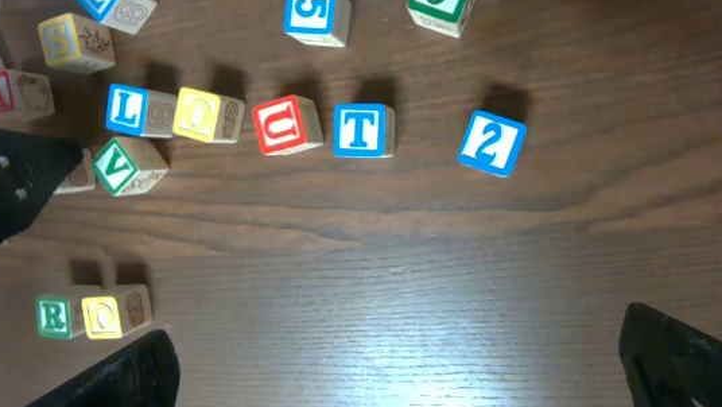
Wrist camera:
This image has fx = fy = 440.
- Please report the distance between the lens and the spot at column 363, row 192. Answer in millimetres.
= 285
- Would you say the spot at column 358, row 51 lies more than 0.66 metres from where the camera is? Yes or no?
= No.
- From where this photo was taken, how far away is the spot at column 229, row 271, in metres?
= 0.319
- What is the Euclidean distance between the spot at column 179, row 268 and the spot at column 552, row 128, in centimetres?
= 27.5
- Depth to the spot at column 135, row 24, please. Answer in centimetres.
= 31.2
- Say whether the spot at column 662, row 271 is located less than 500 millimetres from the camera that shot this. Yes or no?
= Yes.
